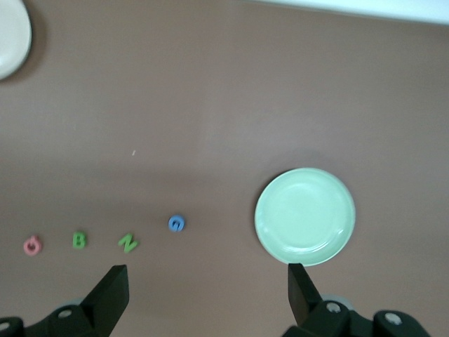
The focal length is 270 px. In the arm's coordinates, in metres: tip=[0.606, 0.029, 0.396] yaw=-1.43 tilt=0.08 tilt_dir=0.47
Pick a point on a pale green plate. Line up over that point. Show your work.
Pale green plate: at (304, 215)
Where the gripper would land: (224, 190)
Offset right in the picture ≈ 0.165 m
Offset up in the picture ≈ -0.056 m
Picture right, in the arm's axes = (cos(yaw), sin(yaw)) = (cos(-1.43), sin(-1.43)) = (0.140, -0.990)
Picture up, in the arm's axes = (-sin(yaw), cos(yaw)) = (0.990, 0.140)
Move = offset right × picture right + offset up × picture up = 0.165 × (0.140, -0.990) + (-0.056) × (0.990, 0.140) = (-0.032, -0.171) m
Goal = tip + move = (0.606, 0.029) + (-0.032, -0.171) = (0.574, -0.142) m
Length of the move = √((-0.032)² + (-0.171)²) = 0.174 m
Lined up to begin with (within 0.02 m)? 0.174 ≥ 0.02, so no
